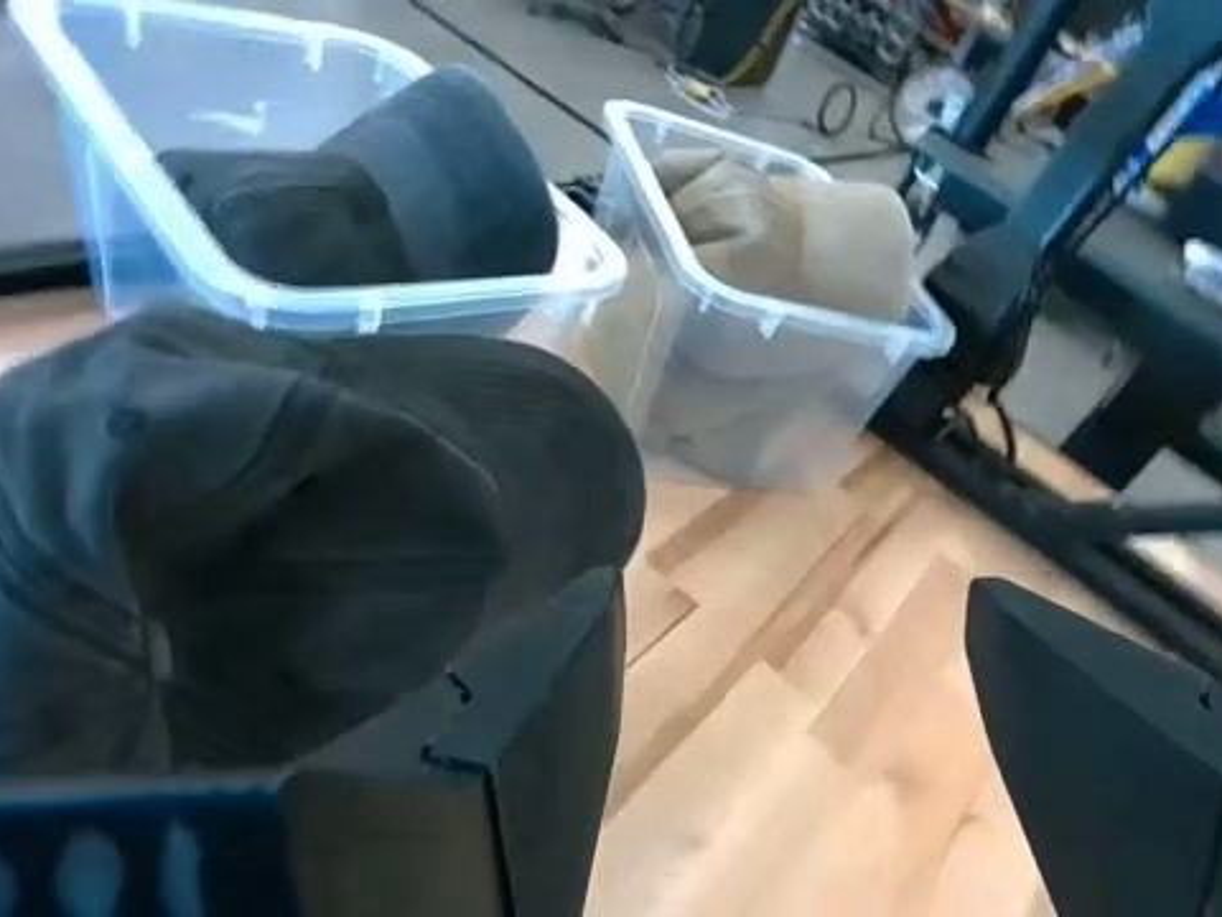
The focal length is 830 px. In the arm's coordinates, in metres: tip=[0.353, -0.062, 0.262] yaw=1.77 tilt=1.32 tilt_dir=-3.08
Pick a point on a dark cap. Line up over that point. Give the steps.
Dark cap: at (383, 189)
Spot straight below the gripper: below the image
Error right in the image ≈ -0.133 m
Error up in the image ≈ 0.310 m
Image right, in the arm's axes = (cos(yaw), sin(yaw)) = (cos(1.77), sin(1.77)) = (-0.198, 0.980)
Image up, in the arm's axes = (-sin(yaw), cos(yaw)) = (-0.980, -0.198)
Move = error right × image right + error up × image up = -0.133 × (-0.198, 0.980) + 0.310 × (-0.980, -0.198) = (-0.277, -0.192) m
Goal = tip + move = (0.353, -0.062) + (-0.277, -0.192) = (0.076, -0.254) m
Length of the move = √((-0.277)² + (-0.192)²) = 0.337 m
Lined up to begin with (within 0.02 m)? 0.337 ≥ 0.02, so no
